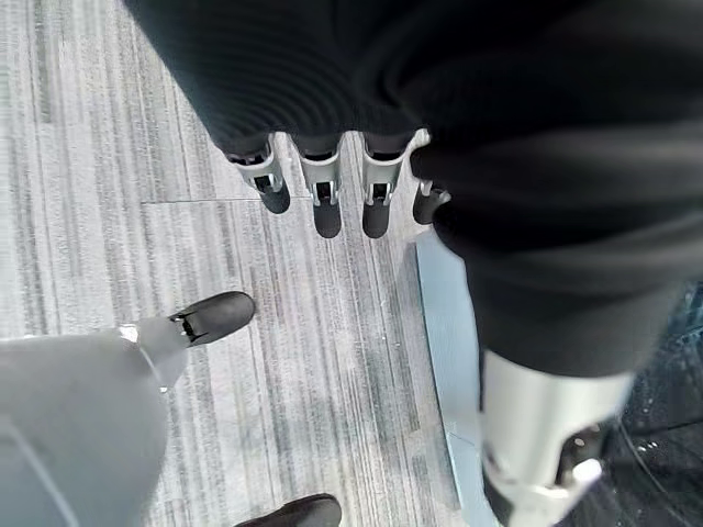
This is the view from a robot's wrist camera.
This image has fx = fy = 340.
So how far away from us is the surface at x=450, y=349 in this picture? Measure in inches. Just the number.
22.8
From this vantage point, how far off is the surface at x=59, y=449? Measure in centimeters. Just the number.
15.2
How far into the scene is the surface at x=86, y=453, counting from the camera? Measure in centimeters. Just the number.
16.7
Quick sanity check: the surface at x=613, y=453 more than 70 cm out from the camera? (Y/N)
N
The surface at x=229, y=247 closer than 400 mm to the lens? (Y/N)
N
